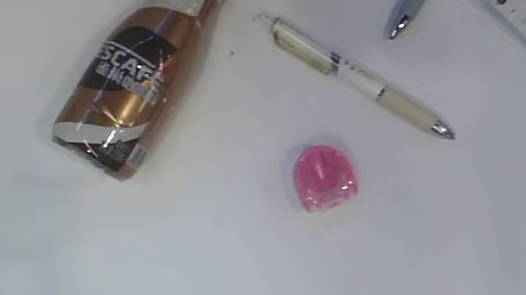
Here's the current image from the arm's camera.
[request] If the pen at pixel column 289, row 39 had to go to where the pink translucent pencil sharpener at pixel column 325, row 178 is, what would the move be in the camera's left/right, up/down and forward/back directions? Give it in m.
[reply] right: 0.021 / down: 0.092 / back: 0.013
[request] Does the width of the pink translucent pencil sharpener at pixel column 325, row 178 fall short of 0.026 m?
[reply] No.
